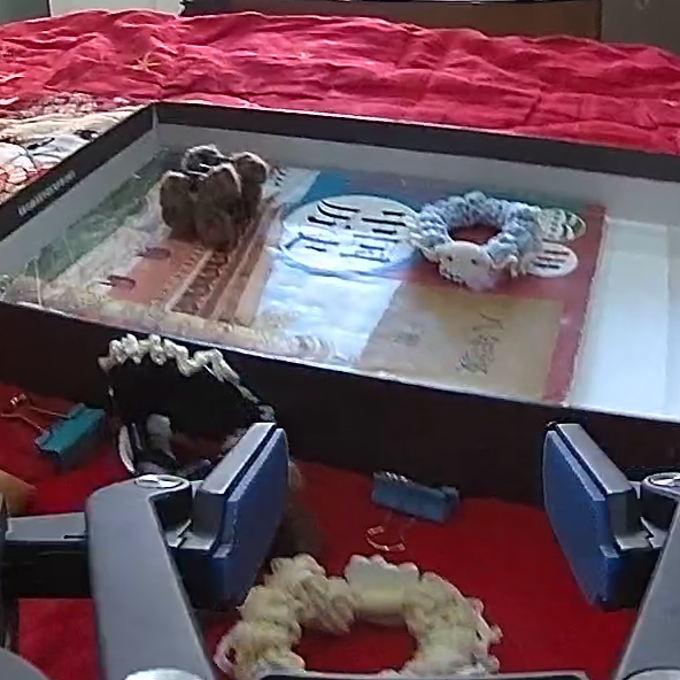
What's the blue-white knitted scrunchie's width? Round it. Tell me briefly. Roughly 6 centimeters.
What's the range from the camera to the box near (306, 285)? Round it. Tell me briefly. 37 centimeters or so.
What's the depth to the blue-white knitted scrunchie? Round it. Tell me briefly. It's roughly 37 centimeters from the lens.
